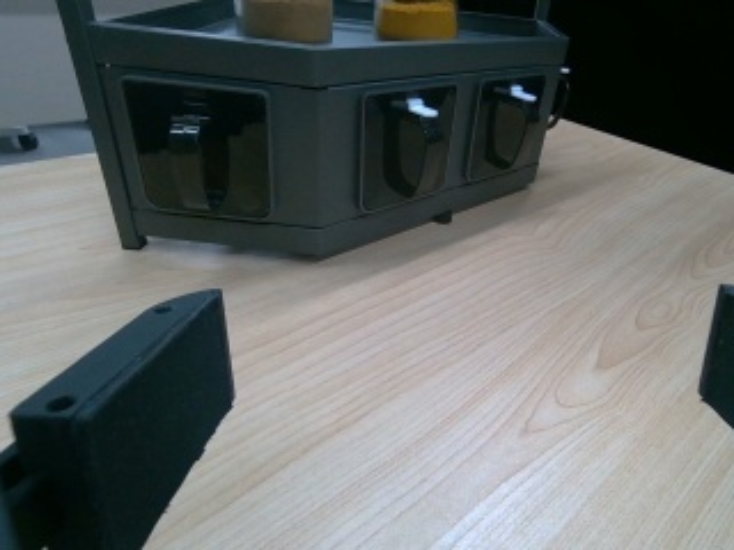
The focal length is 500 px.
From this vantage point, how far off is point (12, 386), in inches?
11.1 in
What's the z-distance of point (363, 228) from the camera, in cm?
41.0 cm
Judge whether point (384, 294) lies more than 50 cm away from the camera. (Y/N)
N
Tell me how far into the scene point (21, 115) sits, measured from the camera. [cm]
144.8 cm
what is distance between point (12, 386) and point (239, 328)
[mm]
119 mm
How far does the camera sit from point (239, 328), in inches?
12.9 in
